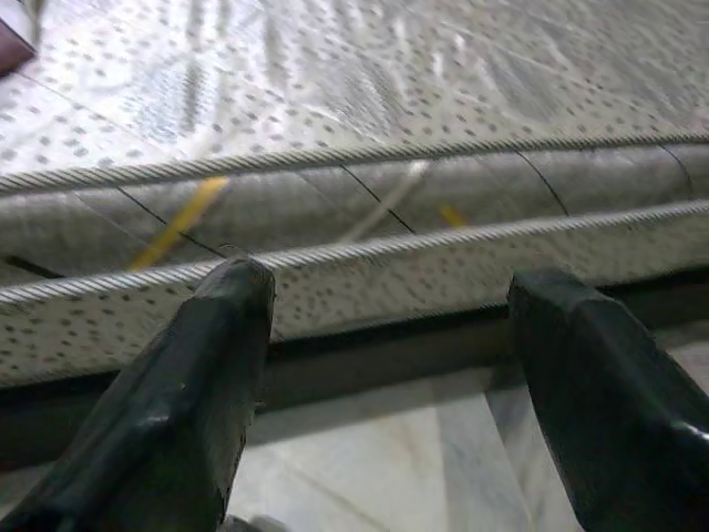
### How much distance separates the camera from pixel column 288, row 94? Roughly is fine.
35 centimeters

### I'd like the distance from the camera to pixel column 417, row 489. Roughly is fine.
60 centimeters

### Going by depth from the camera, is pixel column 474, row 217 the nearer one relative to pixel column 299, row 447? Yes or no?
Yes

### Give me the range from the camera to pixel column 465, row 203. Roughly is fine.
36 centimeters

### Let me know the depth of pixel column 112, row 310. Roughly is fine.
33 centimeters

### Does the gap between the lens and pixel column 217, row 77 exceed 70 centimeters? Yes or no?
No

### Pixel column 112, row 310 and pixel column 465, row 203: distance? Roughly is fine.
28 centimeters

